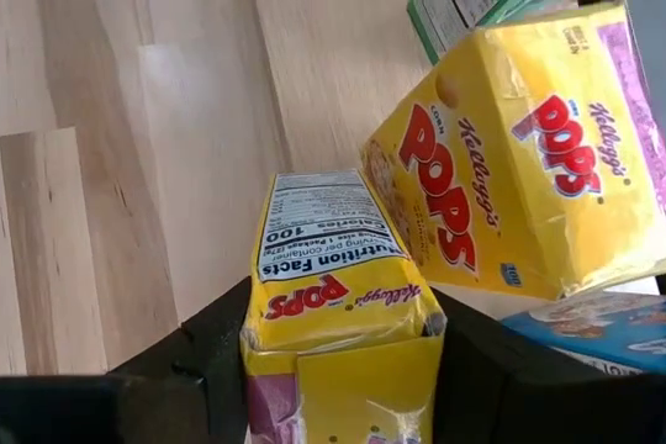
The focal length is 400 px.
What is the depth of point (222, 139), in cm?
25.4
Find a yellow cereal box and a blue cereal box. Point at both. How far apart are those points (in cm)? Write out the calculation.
Yellow cereal box: at (518, 170), depth ~ 9.9 cm
Blue cereal box: at (614, 328), depth ~ 16.7 cm
Offset in the image plane ~ 9.8 cm
Depth offset = 16.7 - 9.9 = 6.8 cm
Straight-line distance = sqrt(offset in the image plane**2 + depth offset**2) = sqrt(9.8**2 + 6.8**2) = 11.9 cm
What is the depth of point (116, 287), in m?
0.239
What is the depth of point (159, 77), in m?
0.253
